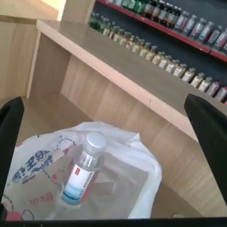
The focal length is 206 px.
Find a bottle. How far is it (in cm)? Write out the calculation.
Pixel: (83, 169)
Edge pixels: (74, 165), (96, 176)
Size in pixels = √((96 − 74)² + (176 − 165)²) = 25 px
Real size ≈ 4.2 cm
Distance = focal length × real size ÷ size in pixels = 206 × 4.2 ÷ 25 = 34.6 cm
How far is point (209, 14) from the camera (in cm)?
167.0
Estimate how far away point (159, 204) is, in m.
0.485
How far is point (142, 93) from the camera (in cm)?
36.6
